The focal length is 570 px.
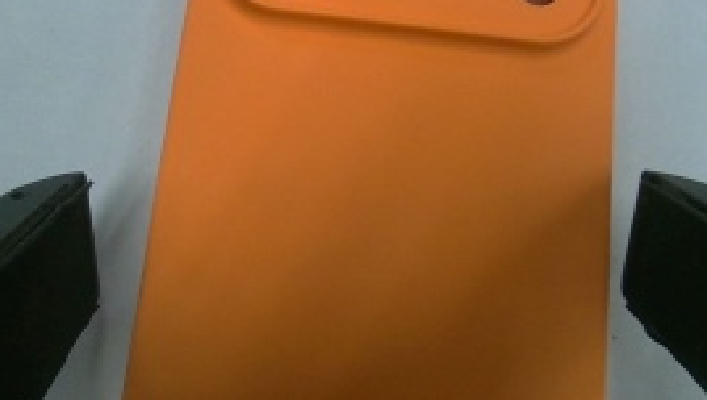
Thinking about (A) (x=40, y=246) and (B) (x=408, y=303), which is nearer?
(A) (x=40, y=246)

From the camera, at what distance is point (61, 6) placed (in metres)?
0.101

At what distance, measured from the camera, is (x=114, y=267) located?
97 mm

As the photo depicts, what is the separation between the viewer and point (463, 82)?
3.86 inches

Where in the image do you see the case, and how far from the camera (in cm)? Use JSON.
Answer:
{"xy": [387, 201], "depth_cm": 9.5}

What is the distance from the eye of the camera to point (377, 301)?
0.093 metres

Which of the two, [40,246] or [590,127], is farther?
[590,127]

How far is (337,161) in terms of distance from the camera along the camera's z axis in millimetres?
94

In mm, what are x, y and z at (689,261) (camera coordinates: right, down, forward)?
(43, 8, 79)

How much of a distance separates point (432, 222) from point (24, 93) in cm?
7.7

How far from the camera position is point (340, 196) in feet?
0.308

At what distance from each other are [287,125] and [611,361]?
0.069 m

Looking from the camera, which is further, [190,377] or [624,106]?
[624,106]

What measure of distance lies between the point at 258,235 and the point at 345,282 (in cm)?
1.6

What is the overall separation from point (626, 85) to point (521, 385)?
0.059 metres

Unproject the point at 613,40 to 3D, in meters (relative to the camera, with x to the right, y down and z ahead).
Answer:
(0.045, -0.028, 0.102)

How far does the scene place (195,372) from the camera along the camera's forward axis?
0.088 metres

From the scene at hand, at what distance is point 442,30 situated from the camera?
0.317 ft
